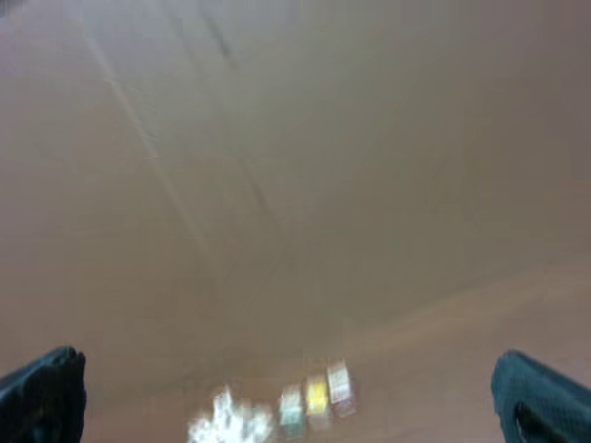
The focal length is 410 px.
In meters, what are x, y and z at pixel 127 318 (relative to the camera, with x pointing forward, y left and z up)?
(0.806, 0.333, -0.193)

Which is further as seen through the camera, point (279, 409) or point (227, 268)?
point (227, 268)

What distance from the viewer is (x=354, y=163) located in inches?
25.11

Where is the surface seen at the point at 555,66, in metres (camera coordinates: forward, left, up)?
(0.554, -0.360, 0.214)

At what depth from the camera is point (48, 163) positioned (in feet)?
2.38

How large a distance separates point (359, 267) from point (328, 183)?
6.03 inches

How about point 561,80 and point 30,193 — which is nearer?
point 561,80

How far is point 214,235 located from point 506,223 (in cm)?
48.0

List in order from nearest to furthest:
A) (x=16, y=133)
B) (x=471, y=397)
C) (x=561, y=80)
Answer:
1. (x=471, y=397)
2. (x=561, y=80)
3. (x=16, y=133)

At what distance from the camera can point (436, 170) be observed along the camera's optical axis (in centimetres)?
62.2

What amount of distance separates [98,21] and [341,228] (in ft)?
1.65

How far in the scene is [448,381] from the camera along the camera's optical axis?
55.1 centimetres

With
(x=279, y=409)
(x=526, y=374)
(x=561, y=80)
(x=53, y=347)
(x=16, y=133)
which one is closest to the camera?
(x=526, y=374)

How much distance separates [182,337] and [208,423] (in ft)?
0.56

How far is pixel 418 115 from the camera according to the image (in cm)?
60.1

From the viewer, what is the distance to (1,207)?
77.4 cm

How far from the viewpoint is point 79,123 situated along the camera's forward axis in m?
0.69

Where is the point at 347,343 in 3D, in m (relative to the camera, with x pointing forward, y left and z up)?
(0.733, -0.094, -0.221)

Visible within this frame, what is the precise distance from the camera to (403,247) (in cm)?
66.5

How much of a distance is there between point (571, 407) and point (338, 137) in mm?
584

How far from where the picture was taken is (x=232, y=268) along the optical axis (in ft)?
2.39

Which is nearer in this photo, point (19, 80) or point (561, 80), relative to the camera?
point (561, 80)

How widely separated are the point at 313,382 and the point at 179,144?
1.497ft
